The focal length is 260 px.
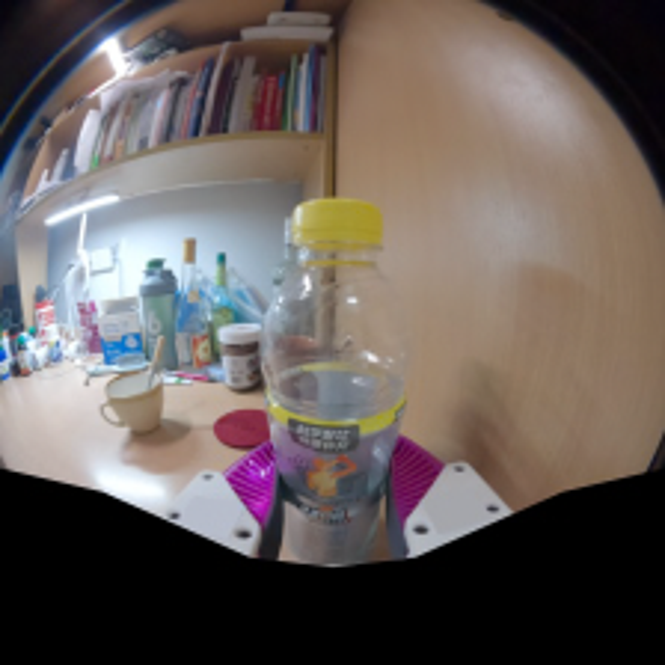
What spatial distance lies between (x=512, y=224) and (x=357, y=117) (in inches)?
12.77

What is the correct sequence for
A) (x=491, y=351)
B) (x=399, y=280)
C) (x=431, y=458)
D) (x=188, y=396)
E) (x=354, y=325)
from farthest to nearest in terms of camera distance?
(x=188, y=396) > (x=399, y=280) > (x=491, y=351) > (x=431, y=458) > (x=354, y=325)

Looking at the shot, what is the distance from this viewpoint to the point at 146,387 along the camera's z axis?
30.8cm

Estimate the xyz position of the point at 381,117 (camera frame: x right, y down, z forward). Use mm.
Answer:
(56, -253, 223)

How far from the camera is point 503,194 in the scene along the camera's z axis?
0.107 metres

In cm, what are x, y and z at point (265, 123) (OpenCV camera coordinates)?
(-14.3, -43.6, 39.5)

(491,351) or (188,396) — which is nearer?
(491,351)

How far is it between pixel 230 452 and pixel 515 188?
1.184ft

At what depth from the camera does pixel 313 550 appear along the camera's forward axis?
4.30 inches

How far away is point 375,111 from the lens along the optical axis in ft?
0.768

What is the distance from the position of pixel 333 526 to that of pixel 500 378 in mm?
120

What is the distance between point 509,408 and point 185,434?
1.179 feet

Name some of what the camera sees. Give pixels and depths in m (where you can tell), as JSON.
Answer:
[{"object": "yellow screw cap", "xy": [336, 224], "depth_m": 0.082}, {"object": "wooden desk", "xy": [90, 446]}]

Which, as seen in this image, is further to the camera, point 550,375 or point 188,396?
point 188,396

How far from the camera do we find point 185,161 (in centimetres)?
39.3

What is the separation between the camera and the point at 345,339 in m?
0.080

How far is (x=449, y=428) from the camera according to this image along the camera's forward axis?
0.169m

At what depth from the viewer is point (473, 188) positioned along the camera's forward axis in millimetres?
129
